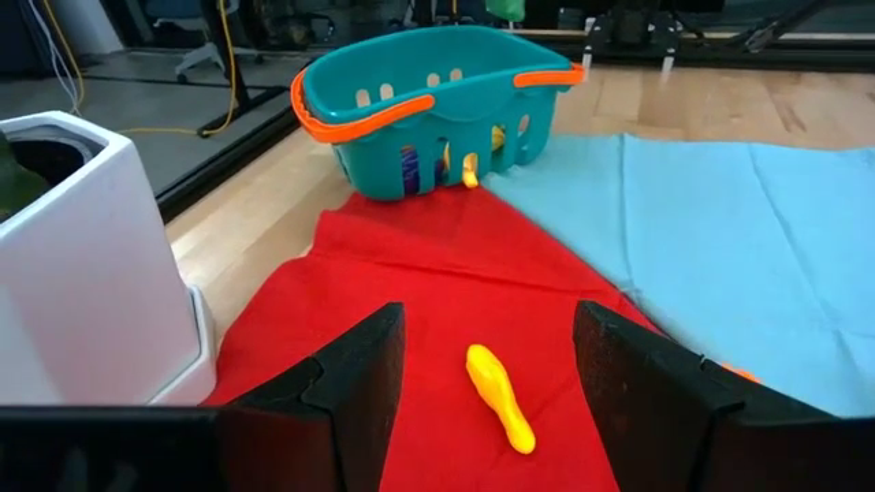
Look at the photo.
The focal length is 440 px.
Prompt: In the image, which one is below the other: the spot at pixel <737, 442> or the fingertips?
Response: the spot at pixel <737, 442>

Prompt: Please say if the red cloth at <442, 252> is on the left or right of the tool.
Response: left

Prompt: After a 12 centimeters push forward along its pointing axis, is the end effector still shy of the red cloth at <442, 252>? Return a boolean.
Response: true

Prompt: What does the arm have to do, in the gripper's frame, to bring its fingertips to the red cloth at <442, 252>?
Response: left 1.1 centimeters, then down 5.3 centimeters, then forward 20.0 centimeters

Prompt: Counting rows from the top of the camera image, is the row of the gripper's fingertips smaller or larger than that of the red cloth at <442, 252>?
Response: larger

